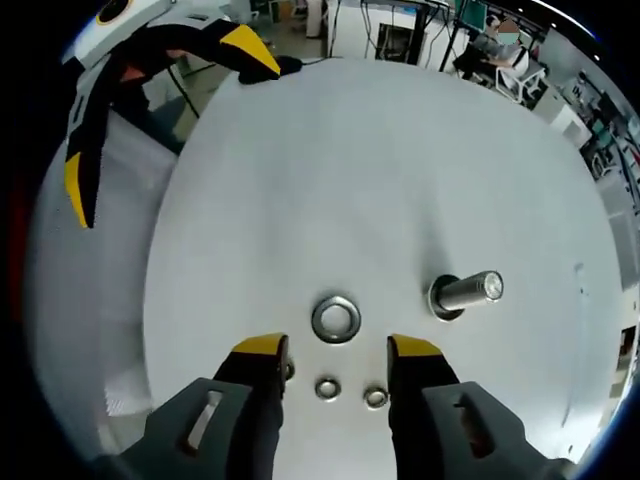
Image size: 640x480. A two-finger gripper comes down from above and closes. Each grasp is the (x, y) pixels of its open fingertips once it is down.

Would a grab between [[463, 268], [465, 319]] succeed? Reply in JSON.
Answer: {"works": true}

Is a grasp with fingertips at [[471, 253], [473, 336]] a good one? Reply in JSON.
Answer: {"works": true}

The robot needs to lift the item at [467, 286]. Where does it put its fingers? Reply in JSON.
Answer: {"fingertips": [[457, 264], [467, 323]]}

